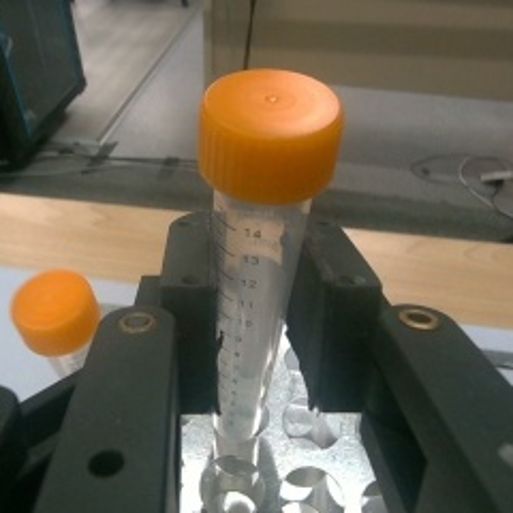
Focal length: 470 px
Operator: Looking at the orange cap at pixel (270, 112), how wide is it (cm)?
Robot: 1.8 centimeters
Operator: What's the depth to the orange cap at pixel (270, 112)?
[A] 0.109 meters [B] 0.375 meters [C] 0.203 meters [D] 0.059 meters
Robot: [D] 0.059 meters
